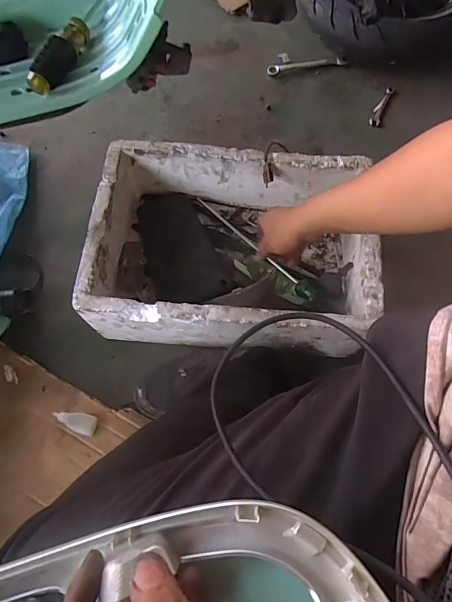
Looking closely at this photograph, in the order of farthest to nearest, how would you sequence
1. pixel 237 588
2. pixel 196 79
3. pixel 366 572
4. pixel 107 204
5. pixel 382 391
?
1. pixel 196 79
2. pixel 107 204
3. pixel 382 391
4. pixel 237 588
5. pixel 366 572

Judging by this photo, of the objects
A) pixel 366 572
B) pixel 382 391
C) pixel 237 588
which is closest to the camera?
pixel 366 572

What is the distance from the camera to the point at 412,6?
914mm

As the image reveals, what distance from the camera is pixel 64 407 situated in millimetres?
673

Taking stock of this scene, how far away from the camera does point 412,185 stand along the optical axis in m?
0.38

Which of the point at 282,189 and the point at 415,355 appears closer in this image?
the point at 415,355

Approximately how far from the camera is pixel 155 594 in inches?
7.67

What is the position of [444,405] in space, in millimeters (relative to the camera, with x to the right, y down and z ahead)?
(152, 72, 279)

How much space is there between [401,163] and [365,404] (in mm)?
238

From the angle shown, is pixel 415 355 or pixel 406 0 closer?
pixel 415 355

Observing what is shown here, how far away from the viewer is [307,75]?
0.93 m

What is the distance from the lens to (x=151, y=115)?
0.89 metres

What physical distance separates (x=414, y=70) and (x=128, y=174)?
2.356 feet

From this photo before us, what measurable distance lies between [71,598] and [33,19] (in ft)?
1.93

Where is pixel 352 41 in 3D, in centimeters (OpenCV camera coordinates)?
(28.1, -57.5, 89.0)

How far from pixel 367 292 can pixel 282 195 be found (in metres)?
0.27

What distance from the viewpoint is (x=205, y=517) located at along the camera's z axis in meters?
0.24

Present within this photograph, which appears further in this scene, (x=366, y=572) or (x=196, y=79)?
(x=196, y=79)

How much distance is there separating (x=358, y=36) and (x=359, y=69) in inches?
2.58

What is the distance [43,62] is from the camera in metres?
0.44

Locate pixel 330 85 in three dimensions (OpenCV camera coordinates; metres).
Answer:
(0.241, -0.497, 0.926)

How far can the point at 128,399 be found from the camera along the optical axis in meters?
0.69

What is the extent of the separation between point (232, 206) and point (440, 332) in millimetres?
541
